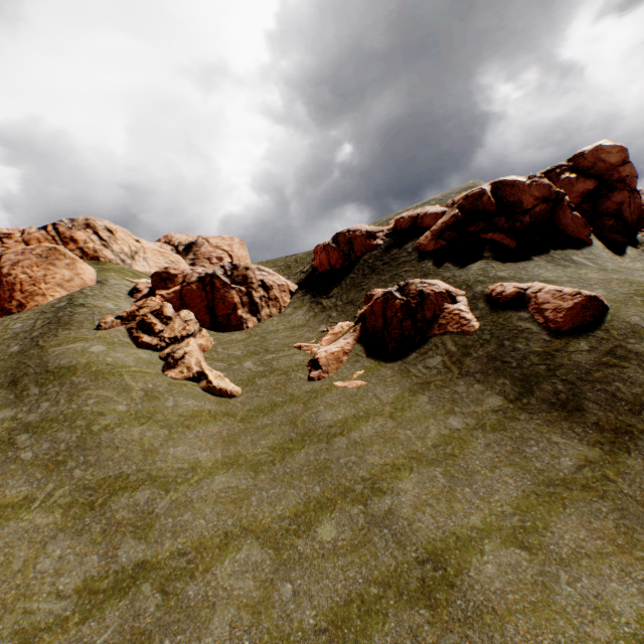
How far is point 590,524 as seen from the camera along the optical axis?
345 inches

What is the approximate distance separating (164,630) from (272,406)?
29.4 ft

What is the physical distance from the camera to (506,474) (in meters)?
10.5

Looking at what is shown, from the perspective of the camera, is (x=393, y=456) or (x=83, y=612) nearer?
(x=83, y=612)

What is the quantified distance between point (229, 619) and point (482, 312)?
53.8 feet

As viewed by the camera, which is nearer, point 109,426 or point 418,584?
point 418,584

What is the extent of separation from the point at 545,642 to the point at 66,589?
11.8 metres

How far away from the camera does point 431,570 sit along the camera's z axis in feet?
27.0

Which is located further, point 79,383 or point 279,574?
point 79,383

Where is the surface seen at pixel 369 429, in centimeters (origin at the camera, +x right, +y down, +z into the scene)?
(201, 450, 1352)

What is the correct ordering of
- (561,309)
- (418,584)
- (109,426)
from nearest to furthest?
(418,584) → (109,426) → (561,309)

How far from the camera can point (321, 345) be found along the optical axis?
2142 cm

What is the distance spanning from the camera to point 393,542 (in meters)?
9.03

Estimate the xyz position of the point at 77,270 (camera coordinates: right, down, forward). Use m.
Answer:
(-21.05, -4.47, 27.78)

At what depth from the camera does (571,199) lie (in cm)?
2780

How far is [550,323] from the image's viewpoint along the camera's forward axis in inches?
579

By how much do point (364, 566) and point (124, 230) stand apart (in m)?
58.9

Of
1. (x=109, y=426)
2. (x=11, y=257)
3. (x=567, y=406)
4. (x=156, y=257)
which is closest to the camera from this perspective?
(x=567, y=406)

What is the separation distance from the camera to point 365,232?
30.6m

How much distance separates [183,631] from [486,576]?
24.6ft

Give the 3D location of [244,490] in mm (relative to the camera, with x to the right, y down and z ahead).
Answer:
(-2776, 5999, 11461)

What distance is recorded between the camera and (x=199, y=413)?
50.1 feet

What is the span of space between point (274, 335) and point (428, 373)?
489 inches
